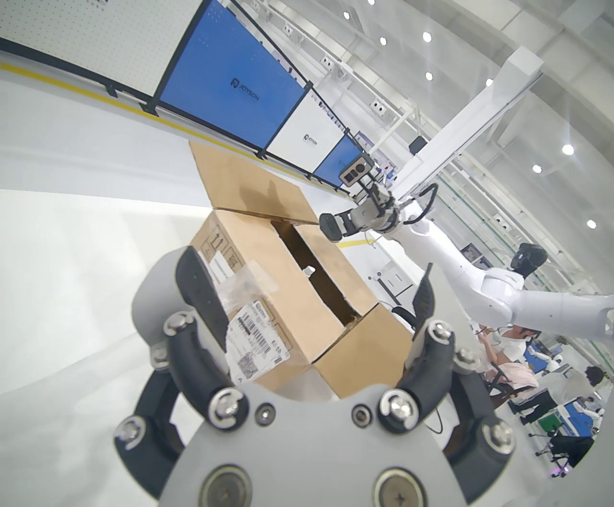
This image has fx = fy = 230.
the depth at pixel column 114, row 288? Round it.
Maybe 31 centimeters.
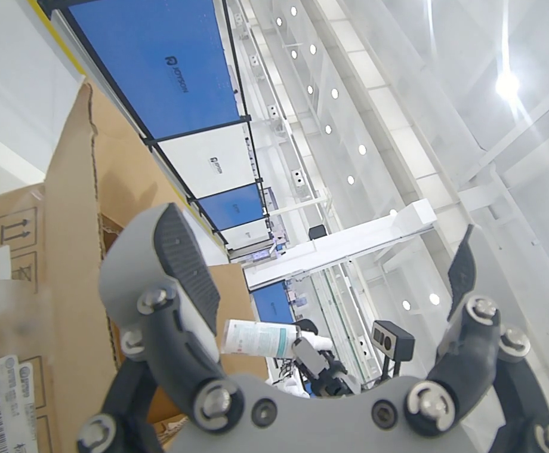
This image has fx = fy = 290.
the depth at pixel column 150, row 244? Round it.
Maybe 9 centimeters.
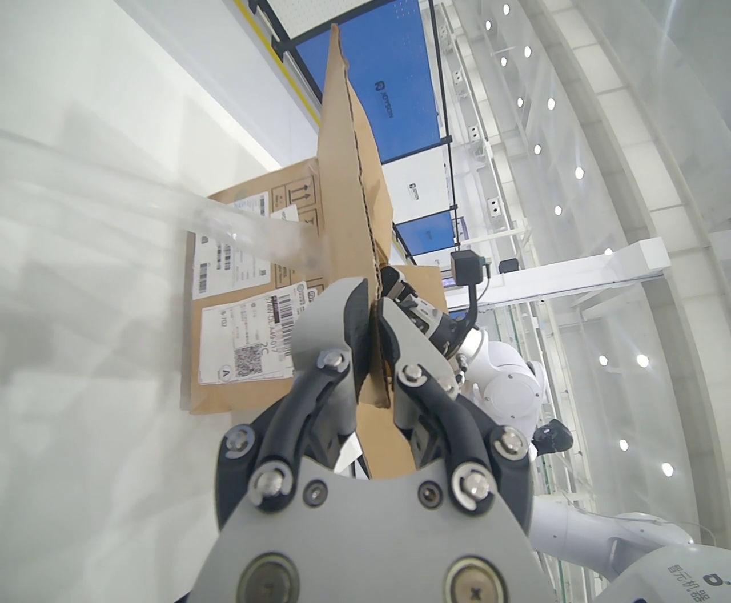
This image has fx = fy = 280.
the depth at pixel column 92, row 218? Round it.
Maybe 22 centimeters.
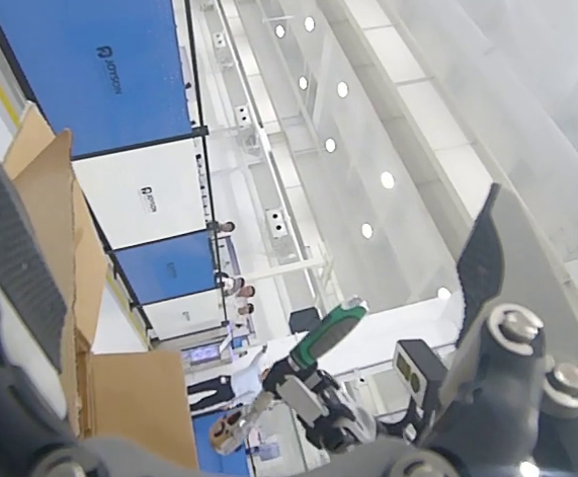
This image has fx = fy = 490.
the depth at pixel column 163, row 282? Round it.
Maybe 510 centimeters.
